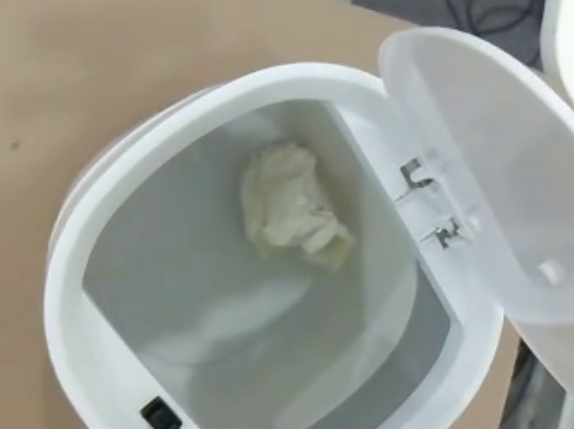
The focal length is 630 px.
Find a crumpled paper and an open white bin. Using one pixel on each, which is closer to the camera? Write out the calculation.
Crumpled paper: at (295, 204), depth ≈ 27.2 cm
Open white bin: at (85, 300), depth ≈ 15.7 cm
Comparison: 15.7 < 27.2
Answer: open white bin
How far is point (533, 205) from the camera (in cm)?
11.6
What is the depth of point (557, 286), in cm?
13.0
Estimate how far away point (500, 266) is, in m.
0.170
